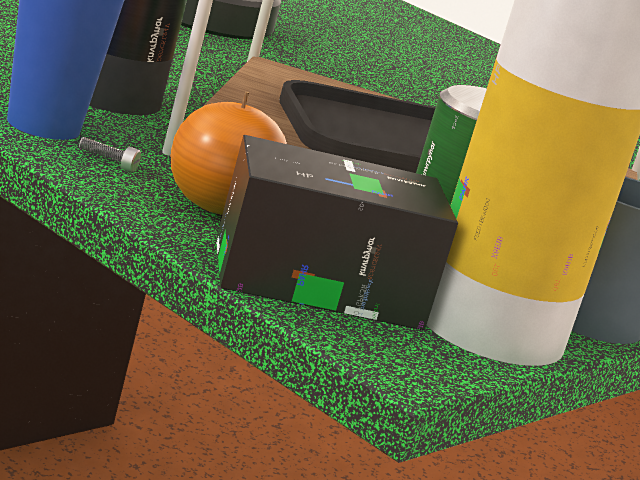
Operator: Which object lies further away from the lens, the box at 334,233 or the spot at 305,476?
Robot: It's the spot at 305,476.
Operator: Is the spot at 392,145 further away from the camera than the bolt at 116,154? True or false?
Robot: true
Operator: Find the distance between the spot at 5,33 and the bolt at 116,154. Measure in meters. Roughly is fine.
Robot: Around 0.27 metres, point to point.
